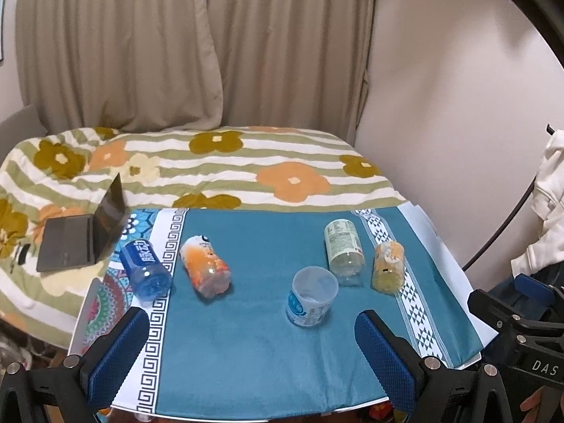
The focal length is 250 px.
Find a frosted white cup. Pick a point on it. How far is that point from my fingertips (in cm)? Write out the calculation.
Where the fingertips would meet: at (252, 304), depth: about 13.1 cm
Frosted white cup: at (315, 286), depth: about 32.9 cm
Ahead = object depth - fingertip depth = 32.9 - 13.1 = 19.8 cm
Right of the fingertips: about 8.8 cm
Down from the fingertips: about 2.8 cm
Distance = sqrt(ahead^2 + right^2 + down^2) = sqrt(19.8^2 + 8.8^2 + 2.8^2) = 21.8 cm
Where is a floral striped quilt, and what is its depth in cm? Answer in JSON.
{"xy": [256, 168], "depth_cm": 98.3}
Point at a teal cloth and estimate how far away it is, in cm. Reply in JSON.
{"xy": [236, 359], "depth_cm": 30.2}
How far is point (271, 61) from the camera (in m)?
1.136
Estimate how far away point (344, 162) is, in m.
1.090
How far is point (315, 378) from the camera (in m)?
0.284
